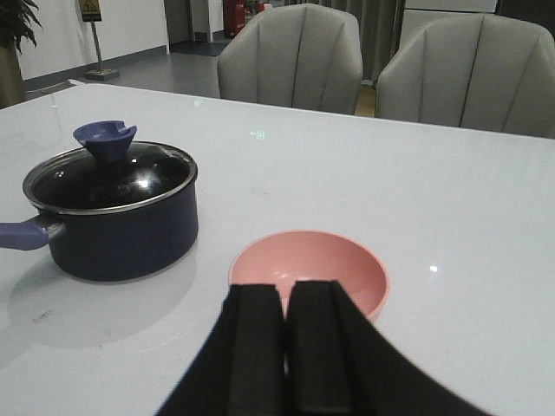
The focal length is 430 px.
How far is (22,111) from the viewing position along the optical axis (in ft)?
3.02

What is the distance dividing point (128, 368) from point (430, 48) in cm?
116.3

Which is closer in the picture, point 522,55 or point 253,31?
point 522,55

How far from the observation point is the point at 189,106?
3.189ft

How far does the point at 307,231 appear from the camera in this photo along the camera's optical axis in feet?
1.38

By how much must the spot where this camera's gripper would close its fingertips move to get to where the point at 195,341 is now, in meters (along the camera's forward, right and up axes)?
(0.254, -0.072, -0.092)

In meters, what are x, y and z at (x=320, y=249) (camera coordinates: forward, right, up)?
(0.417, 0.045, -0.050)

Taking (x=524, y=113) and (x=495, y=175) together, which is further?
(x=524, y=113)

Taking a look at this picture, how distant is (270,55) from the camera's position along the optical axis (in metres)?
1.41

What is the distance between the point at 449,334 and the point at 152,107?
0.79 metres

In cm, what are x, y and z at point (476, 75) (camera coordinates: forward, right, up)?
(119.5, 55.9, 33.9)

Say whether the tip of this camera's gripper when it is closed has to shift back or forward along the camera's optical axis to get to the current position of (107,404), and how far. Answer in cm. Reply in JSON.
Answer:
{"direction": "forward", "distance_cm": 20.1}

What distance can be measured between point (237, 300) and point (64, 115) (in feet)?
3.05

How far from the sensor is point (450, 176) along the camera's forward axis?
26.09 inches

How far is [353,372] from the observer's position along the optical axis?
77mm

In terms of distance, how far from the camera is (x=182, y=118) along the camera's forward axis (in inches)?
35.37

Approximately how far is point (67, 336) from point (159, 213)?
0.13 m

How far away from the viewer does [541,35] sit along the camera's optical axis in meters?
1.11

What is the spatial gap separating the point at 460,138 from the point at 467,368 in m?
0.56

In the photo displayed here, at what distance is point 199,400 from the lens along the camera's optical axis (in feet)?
0.23

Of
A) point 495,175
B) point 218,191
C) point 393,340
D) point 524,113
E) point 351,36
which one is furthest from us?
point 351,36

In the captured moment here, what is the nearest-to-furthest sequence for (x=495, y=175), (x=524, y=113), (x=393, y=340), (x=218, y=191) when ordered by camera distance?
(x=393, y=340), (x=218, y=191), (x=495, y=175), (x=524, y=113)

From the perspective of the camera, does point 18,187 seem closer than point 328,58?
Yes

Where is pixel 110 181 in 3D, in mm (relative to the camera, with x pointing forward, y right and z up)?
(423, -162, 16)

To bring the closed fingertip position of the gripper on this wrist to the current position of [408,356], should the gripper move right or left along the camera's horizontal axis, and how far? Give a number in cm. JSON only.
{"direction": "right", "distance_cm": 10.8}

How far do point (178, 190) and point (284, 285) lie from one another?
140mm

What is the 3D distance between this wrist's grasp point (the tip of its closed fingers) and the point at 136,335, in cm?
30.0
